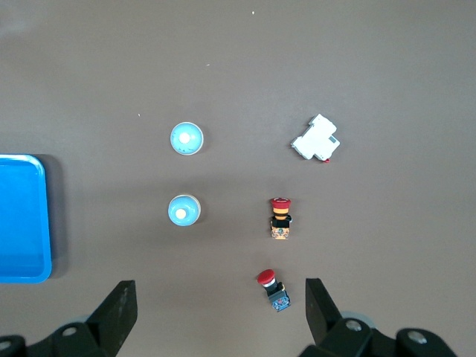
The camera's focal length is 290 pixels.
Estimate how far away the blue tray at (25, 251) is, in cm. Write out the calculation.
Real size: about 26.2 cm
Edges: (25, 155), (25, 282)
Size in the image = 282 - 155 = 127 px
Depth = focal length * real size / size in the image = 290 * 26.2 / 127 = 59.8 cm
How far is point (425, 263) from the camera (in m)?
0.58
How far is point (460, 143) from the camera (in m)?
0.55
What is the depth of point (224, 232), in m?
0.59
